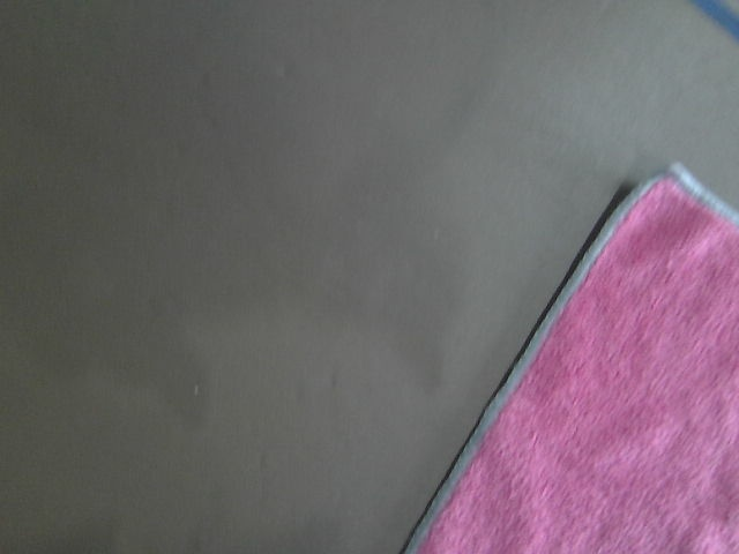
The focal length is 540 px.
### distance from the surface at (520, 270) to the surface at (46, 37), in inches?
7.8 inches

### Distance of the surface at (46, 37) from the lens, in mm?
189 millimetres

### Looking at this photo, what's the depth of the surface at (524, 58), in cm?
22.1 centimetres

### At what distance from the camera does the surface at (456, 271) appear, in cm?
21.7 centimetres

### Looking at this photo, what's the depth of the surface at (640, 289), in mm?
232 millimetres

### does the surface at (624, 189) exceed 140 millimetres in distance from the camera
Yep

